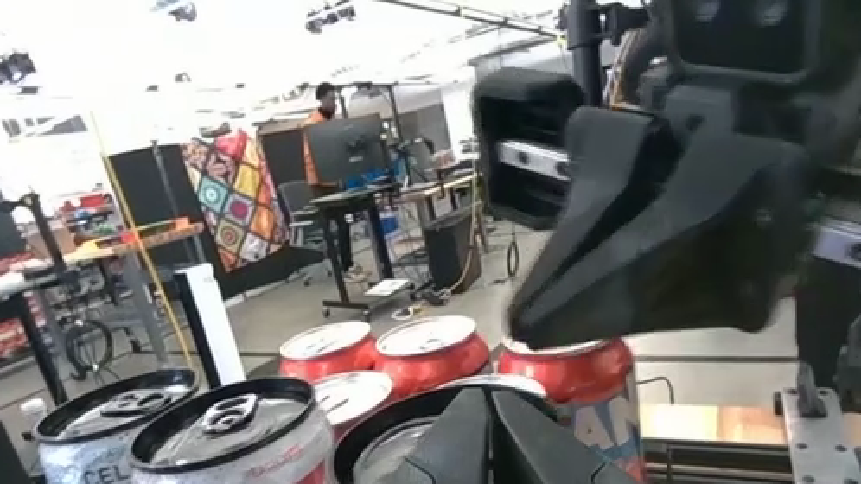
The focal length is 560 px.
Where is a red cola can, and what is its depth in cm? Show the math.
Position in the image: (325, 351)
Endpoints: (280, 361), (373, 341)
Span in the image = √((373 − 280)² + (361 − 341)²) = 95 px
Real span ≈ 5.5 cm
Distance from the camera = focal length × real span ÷ span in the image = 560 × 5.5 ÷ 95 = 32.4 cm
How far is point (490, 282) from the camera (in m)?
4.45
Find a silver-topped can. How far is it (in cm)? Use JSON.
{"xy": [230, 457], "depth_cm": 14.2}
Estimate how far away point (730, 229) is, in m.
0.15
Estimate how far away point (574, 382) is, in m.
0.25
